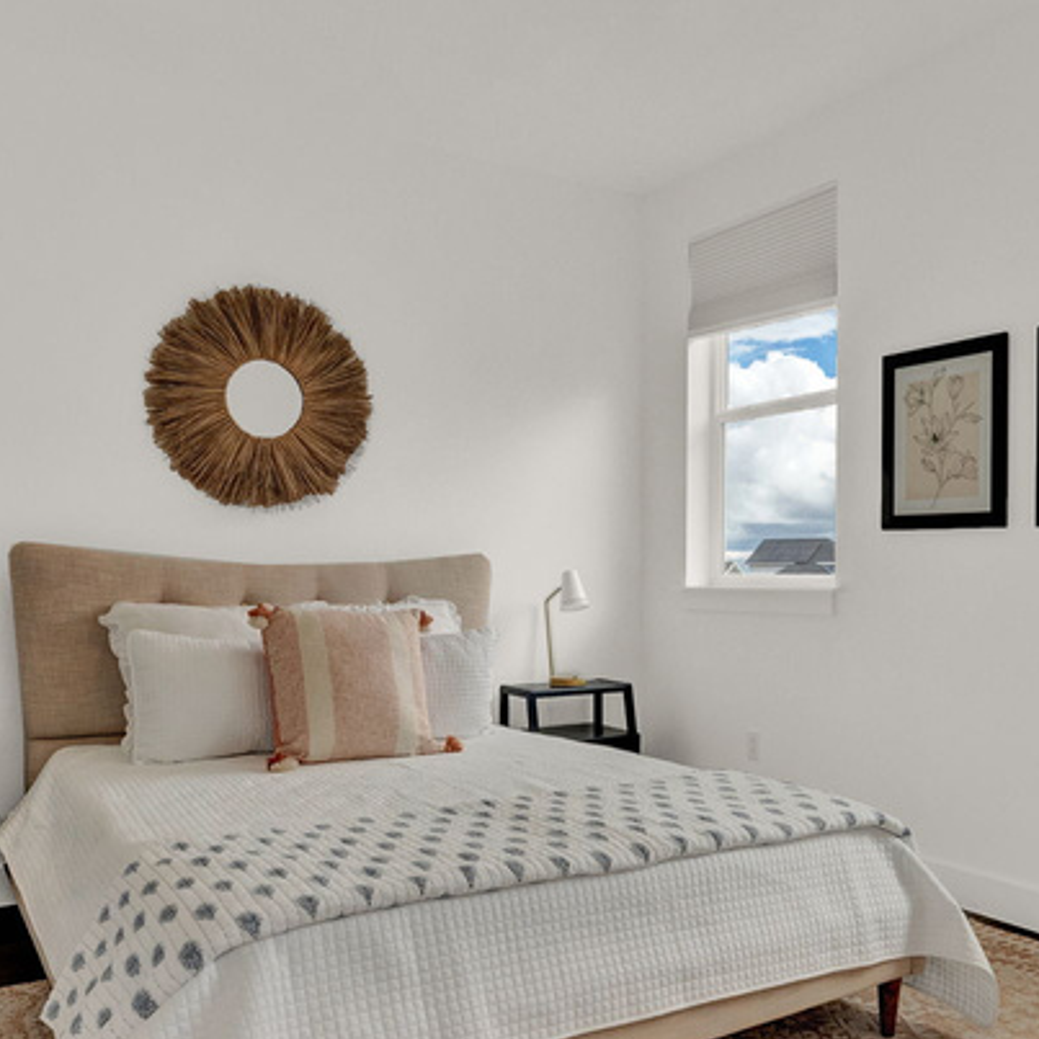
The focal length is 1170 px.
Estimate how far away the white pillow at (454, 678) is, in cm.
359.6
